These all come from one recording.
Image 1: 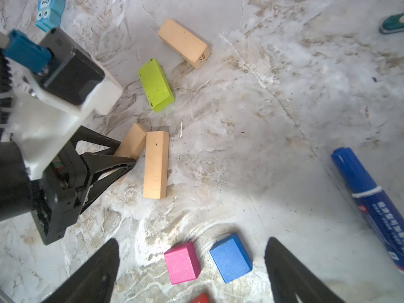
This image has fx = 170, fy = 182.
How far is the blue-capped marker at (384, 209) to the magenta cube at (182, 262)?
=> 6.8 inches
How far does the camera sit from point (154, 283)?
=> 7.8 inches
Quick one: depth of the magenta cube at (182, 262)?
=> 6.9 inches
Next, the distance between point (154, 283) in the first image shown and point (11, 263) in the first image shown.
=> 12.0 inches
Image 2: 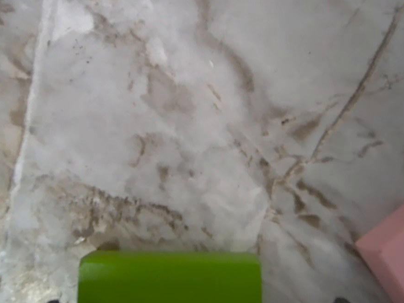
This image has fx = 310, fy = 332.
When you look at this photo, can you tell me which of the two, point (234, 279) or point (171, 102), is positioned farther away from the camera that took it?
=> point (171, 102)
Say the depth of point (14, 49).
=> 4.9 inches
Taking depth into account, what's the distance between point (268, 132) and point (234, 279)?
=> 2.1 inches
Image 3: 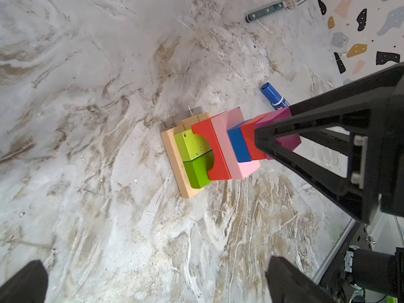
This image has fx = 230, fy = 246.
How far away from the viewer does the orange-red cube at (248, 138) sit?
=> 8.1 inches
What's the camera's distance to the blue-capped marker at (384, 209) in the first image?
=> 5.2 inches
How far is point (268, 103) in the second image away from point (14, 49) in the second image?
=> 4.2 inches
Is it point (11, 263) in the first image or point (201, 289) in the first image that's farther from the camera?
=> point (11, 263) in the first image
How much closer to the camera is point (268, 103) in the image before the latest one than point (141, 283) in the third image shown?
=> 3.9 inches
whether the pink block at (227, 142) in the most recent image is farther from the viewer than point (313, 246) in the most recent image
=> no
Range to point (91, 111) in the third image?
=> 8.1 inches
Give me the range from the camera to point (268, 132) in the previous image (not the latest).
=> 4.9 inches
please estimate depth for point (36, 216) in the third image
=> 6.6 inches
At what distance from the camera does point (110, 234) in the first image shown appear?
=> 8.9 inches
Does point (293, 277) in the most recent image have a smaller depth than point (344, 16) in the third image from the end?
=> yes
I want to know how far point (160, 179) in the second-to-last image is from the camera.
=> 4.8 inches
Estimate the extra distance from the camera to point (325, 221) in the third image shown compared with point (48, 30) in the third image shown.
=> 11.4 inches
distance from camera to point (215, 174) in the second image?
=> 4.8 inches
